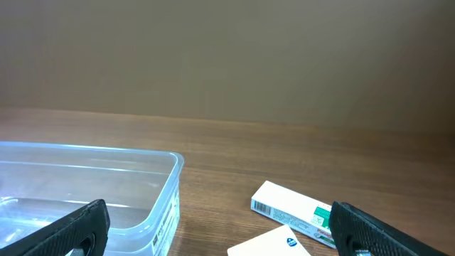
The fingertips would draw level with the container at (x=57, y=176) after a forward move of 20 cm.
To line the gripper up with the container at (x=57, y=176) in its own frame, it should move 24 cm to the left and 13 cm down.
